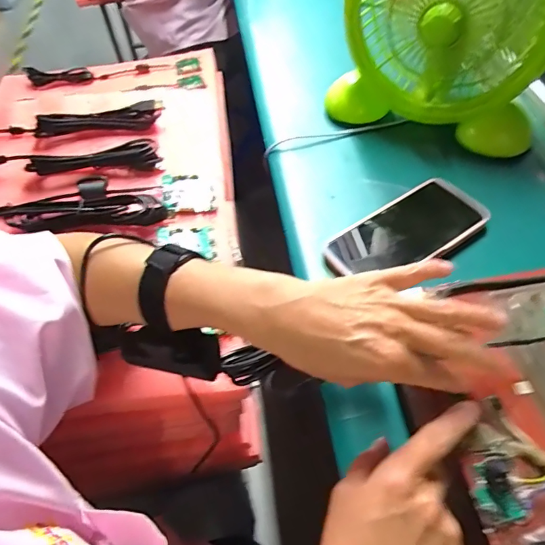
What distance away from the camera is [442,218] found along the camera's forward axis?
1.894 feet

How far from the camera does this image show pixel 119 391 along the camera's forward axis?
363 mm

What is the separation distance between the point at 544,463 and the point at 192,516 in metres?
0.513

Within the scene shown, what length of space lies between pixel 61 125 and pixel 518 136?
1.807 feet

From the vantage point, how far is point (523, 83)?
482 millimetres

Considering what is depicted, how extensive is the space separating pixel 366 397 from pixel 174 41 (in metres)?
1.178

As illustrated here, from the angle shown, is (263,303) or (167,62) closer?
(263,303)

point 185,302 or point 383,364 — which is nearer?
point 383,364

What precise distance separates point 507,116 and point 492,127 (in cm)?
1.9

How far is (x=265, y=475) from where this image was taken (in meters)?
1.061

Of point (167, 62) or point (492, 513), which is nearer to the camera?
point (492, 513)

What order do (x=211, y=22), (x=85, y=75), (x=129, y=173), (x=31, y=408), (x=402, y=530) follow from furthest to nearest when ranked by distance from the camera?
(x=211, y=22)
(x=85, y=75)
(x=129, y=173)
(x=31, y=408)
(x=402, y=530)

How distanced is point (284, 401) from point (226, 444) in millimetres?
657

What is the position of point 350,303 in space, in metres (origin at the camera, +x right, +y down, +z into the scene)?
(0.046, 0.018, 0.262)

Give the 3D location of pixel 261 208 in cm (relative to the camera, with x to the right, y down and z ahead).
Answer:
(-4.0, -23.7, 162.7)

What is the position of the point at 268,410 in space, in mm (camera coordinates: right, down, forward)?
(-11, 346, 1102)

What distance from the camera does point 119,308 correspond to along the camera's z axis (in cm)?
31.2

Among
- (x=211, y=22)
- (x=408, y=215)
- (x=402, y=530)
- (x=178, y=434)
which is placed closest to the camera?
(x=402, y=530)

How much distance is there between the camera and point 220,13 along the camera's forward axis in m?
1.224

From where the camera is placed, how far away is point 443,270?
280 mm

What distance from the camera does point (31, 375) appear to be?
0.861 feet

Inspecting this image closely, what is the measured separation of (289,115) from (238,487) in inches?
33.22

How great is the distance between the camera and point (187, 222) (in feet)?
1.570
